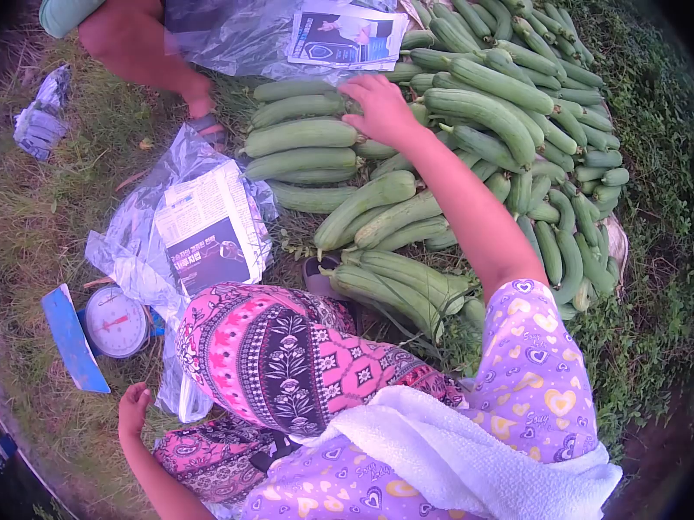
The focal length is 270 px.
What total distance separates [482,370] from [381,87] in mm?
382

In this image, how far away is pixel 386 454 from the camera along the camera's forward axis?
0.15 meters

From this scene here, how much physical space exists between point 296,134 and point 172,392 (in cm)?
73.6

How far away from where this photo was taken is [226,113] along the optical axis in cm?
53.0

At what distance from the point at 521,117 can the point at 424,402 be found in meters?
0.53

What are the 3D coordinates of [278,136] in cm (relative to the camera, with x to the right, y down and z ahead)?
(-13.7, -25.2, 48.8)

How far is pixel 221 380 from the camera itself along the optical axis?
19.1 cm

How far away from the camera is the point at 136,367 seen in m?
0.63

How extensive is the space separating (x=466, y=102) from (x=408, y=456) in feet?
1.68

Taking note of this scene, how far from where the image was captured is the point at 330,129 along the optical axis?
1.541 ft

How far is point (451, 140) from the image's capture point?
0.45 m

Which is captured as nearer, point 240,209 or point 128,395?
point 128,395

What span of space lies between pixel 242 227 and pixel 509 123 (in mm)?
599

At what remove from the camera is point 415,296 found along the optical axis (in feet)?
1.64

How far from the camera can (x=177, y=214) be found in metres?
0.56

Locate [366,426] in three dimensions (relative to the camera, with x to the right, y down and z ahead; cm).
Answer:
(1.7, 13.4, 18.4)

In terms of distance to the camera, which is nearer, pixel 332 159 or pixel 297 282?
pixel 332 159

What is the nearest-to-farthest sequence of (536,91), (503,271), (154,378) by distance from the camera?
(503,271)
(536,91)
(154,378)

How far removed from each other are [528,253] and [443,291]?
10.53 inches

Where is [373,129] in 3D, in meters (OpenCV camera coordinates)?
(0.038, -0.182, 0.338)

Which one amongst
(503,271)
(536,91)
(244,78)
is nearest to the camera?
(503,271)

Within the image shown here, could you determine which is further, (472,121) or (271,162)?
(271,162)

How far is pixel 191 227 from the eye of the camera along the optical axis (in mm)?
572
